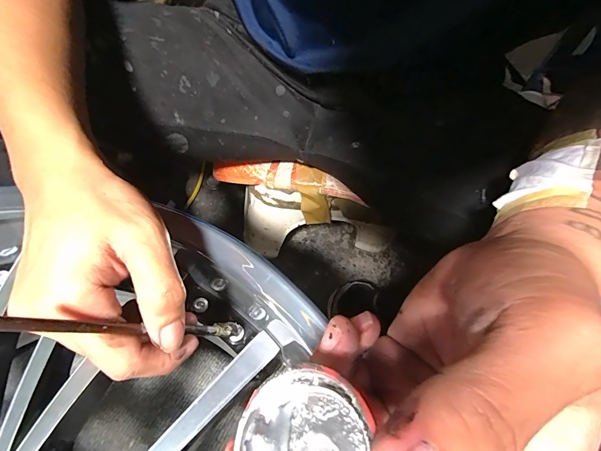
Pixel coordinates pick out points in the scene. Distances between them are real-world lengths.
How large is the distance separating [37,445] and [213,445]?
0.329ft

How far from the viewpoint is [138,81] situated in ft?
1.065

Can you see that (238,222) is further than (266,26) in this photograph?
Yes

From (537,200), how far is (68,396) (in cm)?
28.5

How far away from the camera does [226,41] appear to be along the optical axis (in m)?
0.377

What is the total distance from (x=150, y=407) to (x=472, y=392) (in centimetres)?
42.0

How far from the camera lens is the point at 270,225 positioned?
613 millimetres

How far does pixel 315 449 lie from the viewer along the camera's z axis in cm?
9.6

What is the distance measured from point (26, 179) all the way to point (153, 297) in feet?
0.356

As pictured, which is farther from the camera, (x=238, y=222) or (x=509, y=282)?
(x=238, y=222)

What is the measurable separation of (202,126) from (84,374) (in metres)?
0.280

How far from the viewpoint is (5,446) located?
6.74 inches

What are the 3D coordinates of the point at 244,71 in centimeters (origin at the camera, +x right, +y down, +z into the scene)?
(-6.6, -17.9, 37.5)

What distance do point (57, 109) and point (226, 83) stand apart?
220 millimetres

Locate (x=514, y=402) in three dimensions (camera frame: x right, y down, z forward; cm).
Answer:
(4.7, 3.9, 7.5)

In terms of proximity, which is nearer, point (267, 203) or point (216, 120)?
point (216, 120)

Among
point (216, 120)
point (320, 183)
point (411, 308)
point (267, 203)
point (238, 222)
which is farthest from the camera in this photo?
point (238, 222)

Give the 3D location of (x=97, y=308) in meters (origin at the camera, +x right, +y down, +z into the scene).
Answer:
(-0.096, 0.039, 0.145)

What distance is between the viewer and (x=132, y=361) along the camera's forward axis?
6.00 inches

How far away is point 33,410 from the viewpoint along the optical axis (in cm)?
18.3

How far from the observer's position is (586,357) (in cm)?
8.2

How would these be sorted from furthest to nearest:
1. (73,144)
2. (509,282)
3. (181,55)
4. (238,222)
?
(238,222) → (181,55) → (73,144) → (509,282)

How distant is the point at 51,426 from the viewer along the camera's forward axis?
17.9 centimetres
